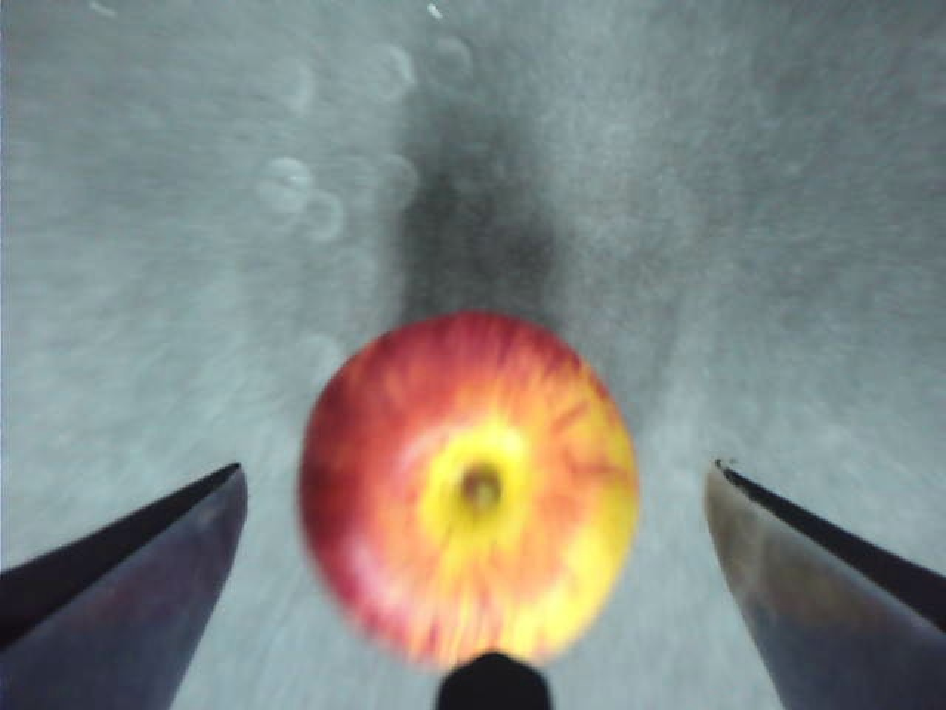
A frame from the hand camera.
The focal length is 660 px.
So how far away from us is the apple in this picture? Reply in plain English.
Approximately 13 cm.
